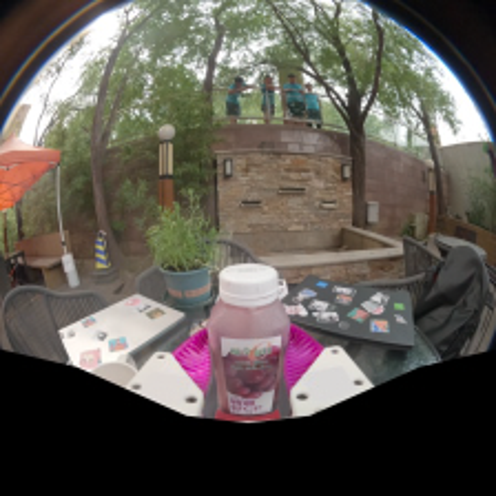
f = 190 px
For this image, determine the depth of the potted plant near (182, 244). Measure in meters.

0.449

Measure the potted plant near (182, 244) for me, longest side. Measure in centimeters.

25.5

